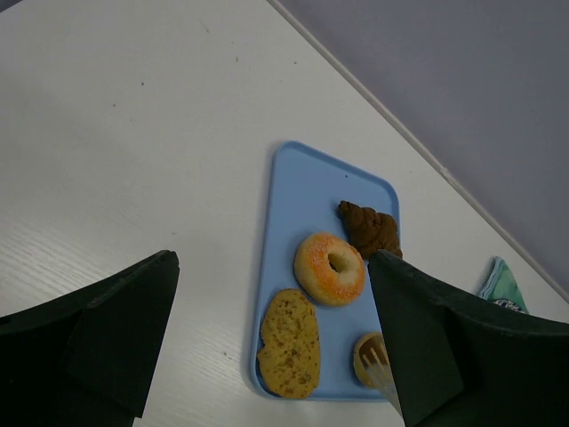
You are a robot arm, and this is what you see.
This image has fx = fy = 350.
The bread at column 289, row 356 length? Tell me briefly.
Somewhere around 10.5 centimeters.

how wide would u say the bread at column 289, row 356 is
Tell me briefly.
Probably around 5.6 centimeters.

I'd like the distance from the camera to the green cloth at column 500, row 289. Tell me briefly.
About 61.7 centimeters.

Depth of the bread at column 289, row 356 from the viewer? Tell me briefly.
About 34.3 centimeters from the camera.

